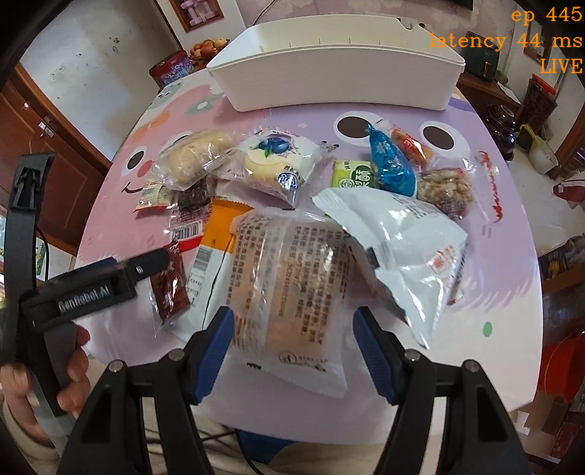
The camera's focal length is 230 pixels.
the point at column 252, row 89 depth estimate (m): 0.22
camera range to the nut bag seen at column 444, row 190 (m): 0.14
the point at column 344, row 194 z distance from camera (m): 0.11
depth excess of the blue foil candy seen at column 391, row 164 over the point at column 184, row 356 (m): 0.08
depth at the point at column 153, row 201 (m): 0.22
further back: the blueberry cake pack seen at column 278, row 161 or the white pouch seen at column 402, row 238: blueberry cake pack
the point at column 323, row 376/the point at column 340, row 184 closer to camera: point at column 323, row 376
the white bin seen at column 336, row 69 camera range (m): 0.18
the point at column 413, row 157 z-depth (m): 0.18
